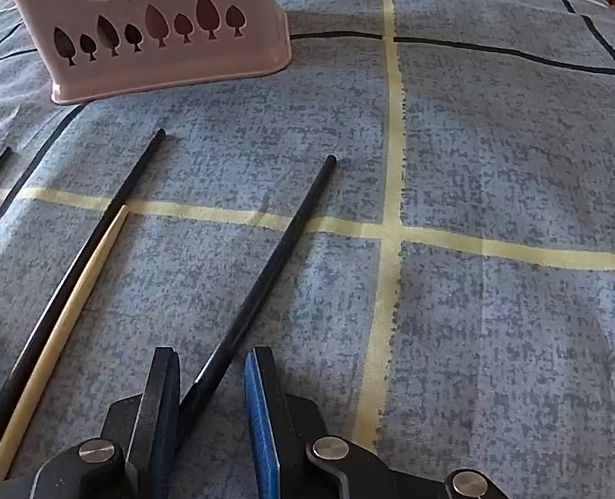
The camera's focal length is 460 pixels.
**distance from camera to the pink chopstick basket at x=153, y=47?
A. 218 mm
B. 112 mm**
A.

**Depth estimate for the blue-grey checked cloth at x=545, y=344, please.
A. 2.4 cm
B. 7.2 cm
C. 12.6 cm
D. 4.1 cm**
C.

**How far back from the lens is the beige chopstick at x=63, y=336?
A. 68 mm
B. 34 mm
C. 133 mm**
C.

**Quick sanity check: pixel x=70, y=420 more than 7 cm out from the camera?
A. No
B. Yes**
B.

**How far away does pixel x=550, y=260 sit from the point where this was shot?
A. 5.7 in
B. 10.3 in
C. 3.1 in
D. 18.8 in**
A.

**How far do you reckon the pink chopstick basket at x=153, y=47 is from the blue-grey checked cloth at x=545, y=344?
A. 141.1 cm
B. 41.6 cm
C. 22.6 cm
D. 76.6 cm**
C.

